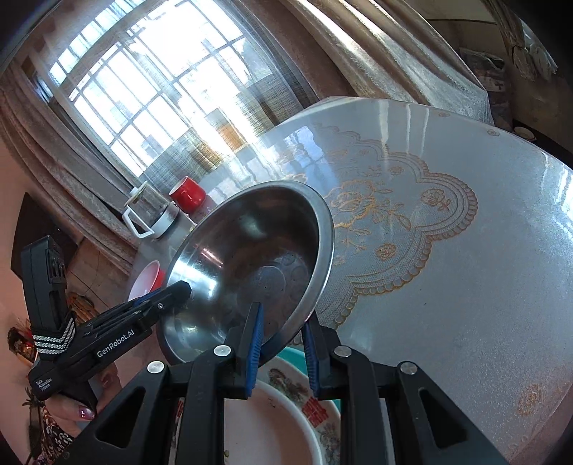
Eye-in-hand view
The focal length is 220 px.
- Please report the distance between the lens and the white plate at (265, 429). Say it as you would aloud.
- fourteen centimetres
- When you look at this picture and think about how far things are from the camera, which would you say is nearer, the flower-patterned plate at (297, 390) or pixel (403, 263)?
- the flower-patterned plate at (297, 390)
- What depth would a depth sensor at the camera report for pixel (191, 248)? Say it as you would aloud.
- twenty-one centimetres
- For this image, is the camera closer to pixel (400, 292) or not, when compared with pixel (157, 109)? True or false?
- true
- what depth is the round table at (448, 268) at
Say it as you would aloud.
- sixteen centimetres
- how far away is pixel (342, 106) from the camera in this shot
Say it as you would aloud.
- fifty-five centimetres
- Please tell me the depth of pixel (289, 436) as seen from the camera. Say it as you would aloud.
- twelve centimetres
